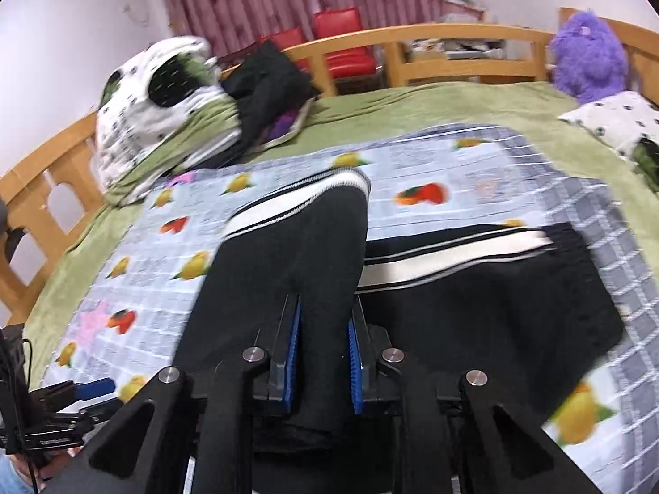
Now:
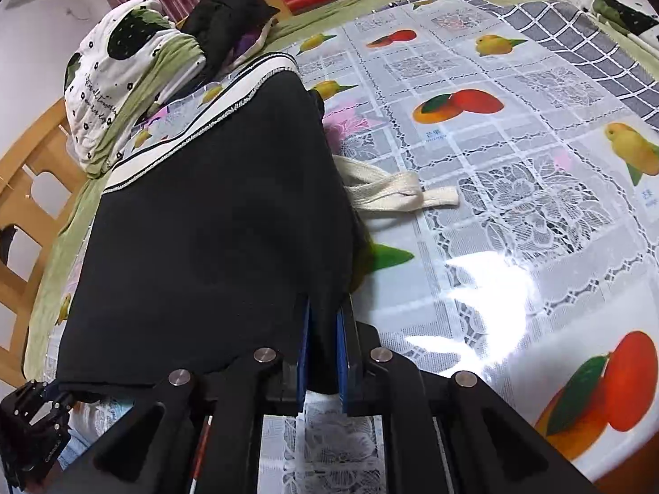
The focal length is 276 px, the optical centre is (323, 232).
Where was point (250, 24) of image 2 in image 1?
[290, 103]
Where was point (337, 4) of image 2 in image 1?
[382, 97]
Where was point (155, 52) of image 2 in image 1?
[192, 111]
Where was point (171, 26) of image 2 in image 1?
[214, 79]
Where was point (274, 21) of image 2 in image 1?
[315, 99]
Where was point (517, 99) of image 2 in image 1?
hidden
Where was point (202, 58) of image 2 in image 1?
[236, 132]
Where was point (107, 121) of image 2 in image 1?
[133, 160]
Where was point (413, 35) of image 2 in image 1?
[444, 195]
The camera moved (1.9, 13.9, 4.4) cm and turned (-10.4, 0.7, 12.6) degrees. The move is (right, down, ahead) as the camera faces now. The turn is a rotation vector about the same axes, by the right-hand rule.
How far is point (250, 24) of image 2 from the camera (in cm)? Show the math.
In image 1: (290, 103)
Lens distortion: too large to triangulate
Depth by eye ≈ 63.0 cm
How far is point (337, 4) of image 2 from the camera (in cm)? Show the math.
In image 1: (382, 97)
Lens distortion: too large to triangulate
Depth by eye ≈ 69.5 cm
